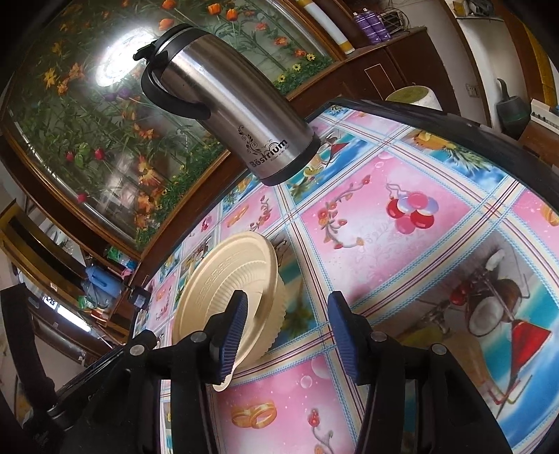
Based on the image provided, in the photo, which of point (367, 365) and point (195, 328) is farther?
point (195, 328)

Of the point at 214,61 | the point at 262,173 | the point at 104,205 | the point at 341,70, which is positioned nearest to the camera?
the point at 214,61

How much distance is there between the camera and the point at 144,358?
2.41 inches

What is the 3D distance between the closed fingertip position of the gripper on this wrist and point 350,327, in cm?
5.2

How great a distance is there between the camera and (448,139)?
151mm

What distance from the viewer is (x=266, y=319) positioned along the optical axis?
0.134m

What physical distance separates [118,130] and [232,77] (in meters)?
1.139

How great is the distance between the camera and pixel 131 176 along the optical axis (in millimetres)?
1013

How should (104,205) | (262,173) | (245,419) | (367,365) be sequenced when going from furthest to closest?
1. (104,205)
2. (262,173)
3. (245,419)
4. (367,365)

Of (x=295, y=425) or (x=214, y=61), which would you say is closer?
(x=295, y=425)

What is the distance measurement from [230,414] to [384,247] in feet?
0.646

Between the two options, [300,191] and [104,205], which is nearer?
[300,191]

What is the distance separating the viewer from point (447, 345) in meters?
0.083

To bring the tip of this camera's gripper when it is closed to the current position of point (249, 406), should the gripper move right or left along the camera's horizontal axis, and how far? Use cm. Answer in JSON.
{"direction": "left", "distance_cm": 3.1}

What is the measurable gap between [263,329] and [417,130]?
9.98 inches

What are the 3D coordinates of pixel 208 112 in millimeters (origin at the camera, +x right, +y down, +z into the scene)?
(-98, -163, 227)

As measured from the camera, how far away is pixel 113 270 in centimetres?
127.5

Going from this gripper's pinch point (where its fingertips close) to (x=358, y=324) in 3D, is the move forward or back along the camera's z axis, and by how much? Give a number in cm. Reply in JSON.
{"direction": "back", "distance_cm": 4.3}

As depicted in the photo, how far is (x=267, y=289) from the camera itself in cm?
14.3

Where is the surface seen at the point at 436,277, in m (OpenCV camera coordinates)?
(0.095, 0.023, 0.109)

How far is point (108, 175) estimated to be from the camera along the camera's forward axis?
0.965m

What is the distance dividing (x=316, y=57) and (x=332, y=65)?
0.102 metres

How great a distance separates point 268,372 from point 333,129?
1.145 feet

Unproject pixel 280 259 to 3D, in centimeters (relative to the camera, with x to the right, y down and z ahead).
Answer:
(-0.5, 2.0, 22.4)

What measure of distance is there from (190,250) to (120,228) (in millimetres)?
1229

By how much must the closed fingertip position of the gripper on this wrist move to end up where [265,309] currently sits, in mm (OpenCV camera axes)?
(-14, 9, 8)

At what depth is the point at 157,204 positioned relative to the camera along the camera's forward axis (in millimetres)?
1150
